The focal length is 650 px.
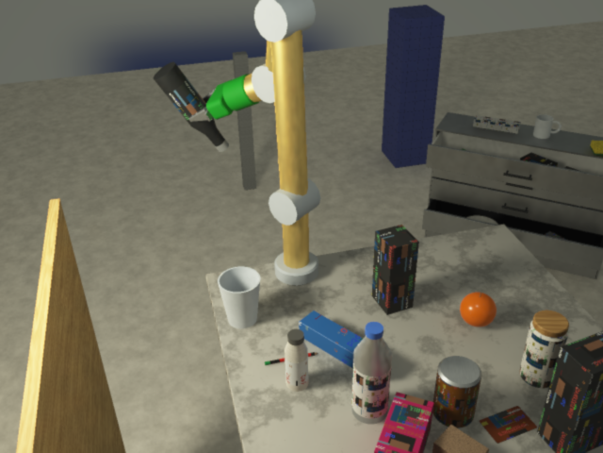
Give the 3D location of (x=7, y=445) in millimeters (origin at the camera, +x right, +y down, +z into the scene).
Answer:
(-989, 736, 2173)

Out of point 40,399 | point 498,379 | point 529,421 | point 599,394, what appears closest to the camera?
point 40,399

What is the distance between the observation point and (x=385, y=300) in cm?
138.6

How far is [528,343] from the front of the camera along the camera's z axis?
119.3 cm

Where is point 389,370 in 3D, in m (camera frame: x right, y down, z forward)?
(0.150, 0.244, 1.104)

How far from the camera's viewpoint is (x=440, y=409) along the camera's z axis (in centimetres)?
113.6

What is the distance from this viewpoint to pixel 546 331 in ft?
3.75

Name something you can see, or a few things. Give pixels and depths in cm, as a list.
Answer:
- cup (240, 302): 131.9 cm
- box (394, 269): 133.4 cm
- jar (543, 347): 116.2 cm
- bottle (187, 102): 144.7 cm

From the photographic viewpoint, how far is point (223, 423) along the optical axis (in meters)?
2.24

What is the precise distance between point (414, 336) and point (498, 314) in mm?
200

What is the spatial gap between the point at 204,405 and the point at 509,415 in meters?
1.38

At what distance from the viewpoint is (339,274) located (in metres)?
1.52

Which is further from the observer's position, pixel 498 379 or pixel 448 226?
pixel 448 226

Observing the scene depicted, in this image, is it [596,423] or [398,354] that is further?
[398,354]

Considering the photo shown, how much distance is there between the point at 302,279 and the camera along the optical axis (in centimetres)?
147.8

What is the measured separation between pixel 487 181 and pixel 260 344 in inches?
71.03

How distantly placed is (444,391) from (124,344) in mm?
1748

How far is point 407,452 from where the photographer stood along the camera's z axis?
102.5cm
